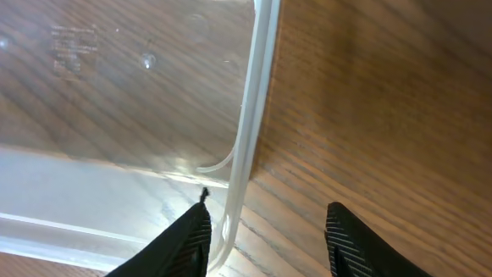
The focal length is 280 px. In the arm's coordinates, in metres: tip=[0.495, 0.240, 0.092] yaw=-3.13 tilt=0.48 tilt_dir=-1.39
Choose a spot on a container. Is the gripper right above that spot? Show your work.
Container: pixel (136, 49)
Spot straight below the gripper: (279, 180)
Error right in the picture ≈ -0.108 m
Error up in the picture ≈ 0.095 m
Picture right, in the arm's axes = (cos(yaw), sin(yaw)) = (cos(-3.13), sin(-3.13)) = (-1.000, -0.012)
Picture up, in the arm's axes = (-sin(yaw), cos(yaw)) = (0.012, -1.000)
Move = error right × picture right + error up × picture up = -0.108 × (-1.000, -0.012) + 0.095 × (0.012, -1.000) = (0.109, -0.094) m
Target = tip + move = (0.495, 0.240) + (0.109, -0.094) = (0.604, 0.146) m
Distance to move = √(0.109² + (-0.094)²) = 0.144 m
Lined up (within 0.02 m)? 0.144 ≥ 0.02, so no
